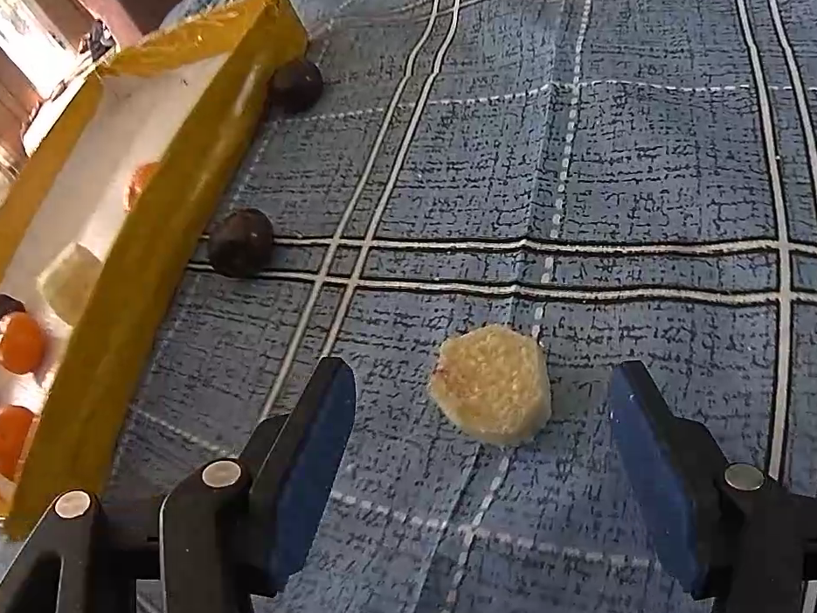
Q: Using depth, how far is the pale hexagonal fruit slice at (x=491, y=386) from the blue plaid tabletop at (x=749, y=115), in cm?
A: 12.6
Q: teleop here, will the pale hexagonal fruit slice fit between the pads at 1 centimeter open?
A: no
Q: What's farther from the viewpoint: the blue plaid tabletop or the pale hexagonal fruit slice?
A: blue plaid tabletop
